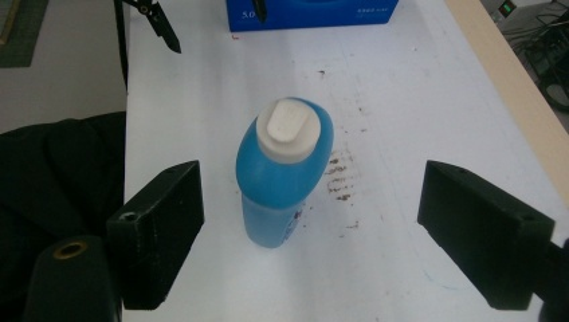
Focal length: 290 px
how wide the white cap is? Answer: 0.031 metres
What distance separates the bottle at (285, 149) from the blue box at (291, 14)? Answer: 0.332 metres
